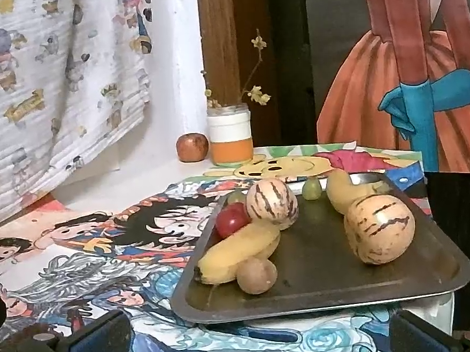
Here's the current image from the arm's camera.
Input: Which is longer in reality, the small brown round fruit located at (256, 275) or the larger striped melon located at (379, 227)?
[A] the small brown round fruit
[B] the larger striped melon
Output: B
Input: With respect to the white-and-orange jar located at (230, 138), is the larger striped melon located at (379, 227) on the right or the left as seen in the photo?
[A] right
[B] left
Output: A
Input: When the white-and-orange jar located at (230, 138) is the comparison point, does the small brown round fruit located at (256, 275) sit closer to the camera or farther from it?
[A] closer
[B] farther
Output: A
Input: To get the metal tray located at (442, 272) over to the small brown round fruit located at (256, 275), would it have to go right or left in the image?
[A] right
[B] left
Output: B
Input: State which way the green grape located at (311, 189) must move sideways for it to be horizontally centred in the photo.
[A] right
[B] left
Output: B
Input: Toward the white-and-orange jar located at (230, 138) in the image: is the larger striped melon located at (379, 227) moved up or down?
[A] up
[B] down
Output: A
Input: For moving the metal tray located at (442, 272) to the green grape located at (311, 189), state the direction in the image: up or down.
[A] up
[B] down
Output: A
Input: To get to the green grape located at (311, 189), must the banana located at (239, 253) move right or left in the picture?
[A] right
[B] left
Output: A
